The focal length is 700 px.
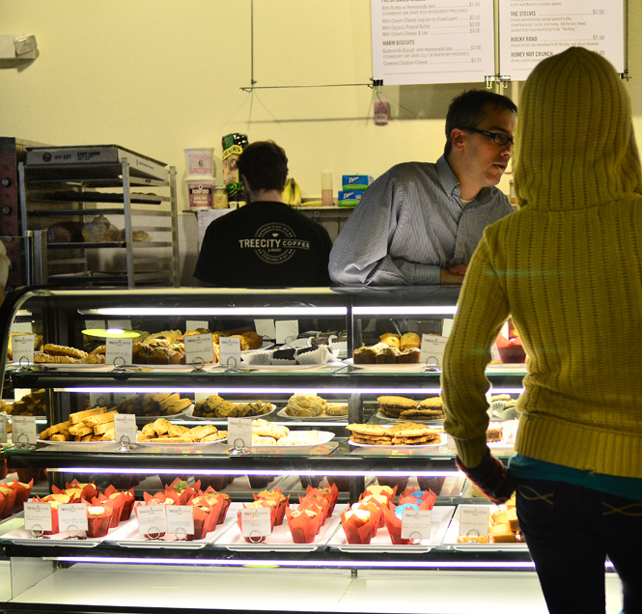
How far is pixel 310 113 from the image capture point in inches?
225

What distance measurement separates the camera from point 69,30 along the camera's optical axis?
5.91m

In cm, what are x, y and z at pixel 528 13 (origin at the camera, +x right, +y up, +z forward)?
(156, 221, 528)

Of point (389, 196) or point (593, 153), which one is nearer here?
point (593, 153)

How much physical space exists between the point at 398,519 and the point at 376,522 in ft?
0.31

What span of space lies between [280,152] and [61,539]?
7.74 ft

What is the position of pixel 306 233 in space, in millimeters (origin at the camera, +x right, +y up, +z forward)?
(-84, 428, 4078)

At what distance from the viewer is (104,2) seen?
231 inches

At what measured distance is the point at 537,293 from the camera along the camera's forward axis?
4.66 ft

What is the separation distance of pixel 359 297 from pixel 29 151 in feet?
10.7

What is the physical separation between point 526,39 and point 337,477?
395 cm

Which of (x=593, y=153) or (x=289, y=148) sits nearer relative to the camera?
(x=593, y=153)

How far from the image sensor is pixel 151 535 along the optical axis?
2605 millimetres

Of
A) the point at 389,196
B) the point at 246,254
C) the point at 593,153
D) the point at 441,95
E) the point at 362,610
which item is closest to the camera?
the point at 593,153

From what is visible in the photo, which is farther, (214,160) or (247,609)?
(214,160)

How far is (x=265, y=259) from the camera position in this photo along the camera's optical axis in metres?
4.02

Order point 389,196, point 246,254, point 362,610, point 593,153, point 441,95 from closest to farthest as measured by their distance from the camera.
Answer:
point 593,153, point 362,610, point 389,196, point 246,254, point 441,95

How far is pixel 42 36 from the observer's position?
5.94m

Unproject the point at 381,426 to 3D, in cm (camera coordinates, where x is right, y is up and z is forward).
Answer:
(22, -43, 255)

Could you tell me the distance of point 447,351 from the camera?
153cm

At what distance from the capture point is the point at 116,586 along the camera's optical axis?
262 cm

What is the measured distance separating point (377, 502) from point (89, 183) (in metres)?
3.97

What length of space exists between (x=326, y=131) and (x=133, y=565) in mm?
3901
